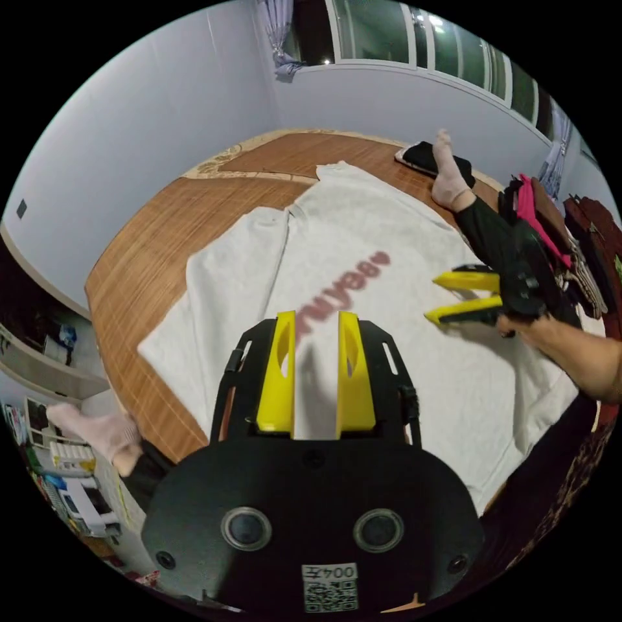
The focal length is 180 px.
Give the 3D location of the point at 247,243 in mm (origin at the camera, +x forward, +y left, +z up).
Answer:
(406, 165, 179)

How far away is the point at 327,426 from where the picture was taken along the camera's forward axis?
9.89 inches

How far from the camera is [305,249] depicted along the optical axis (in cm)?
39.0

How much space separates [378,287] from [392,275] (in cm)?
4.7

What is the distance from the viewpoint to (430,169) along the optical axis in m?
0.527

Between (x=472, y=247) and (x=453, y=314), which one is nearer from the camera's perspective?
(x=453, y=314)

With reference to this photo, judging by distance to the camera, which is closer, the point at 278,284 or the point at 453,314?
the point at 453,314

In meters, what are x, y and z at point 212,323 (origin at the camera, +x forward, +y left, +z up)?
(0.331, 0.204, -0.013)

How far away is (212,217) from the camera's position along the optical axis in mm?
490

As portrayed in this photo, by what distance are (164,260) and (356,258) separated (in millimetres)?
561

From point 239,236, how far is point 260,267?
124 millimetres

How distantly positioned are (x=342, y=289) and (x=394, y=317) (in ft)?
0.364

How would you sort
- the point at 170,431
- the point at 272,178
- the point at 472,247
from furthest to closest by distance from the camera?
the point at 272,178, the point at 472,247, the point at 170,431

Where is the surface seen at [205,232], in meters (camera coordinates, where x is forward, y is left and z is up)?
(0.459, 0.329, 0.255)

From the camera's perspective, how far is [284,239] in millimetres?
407

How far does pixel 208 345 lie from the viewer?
12.30 inches

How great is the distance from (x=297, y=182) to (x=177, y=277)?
486 millimetres

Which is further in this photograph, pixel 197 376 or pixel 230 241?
pixel 230 241

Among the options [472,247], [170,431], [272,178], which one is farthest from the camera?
[272,178]

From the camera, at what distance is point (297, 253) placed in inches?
15.23

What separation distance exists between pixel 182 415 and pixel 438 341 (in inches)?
19.37

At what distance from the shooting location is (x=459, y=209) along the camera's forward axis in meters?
0.388

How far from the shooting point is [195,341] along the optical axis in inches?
12.40
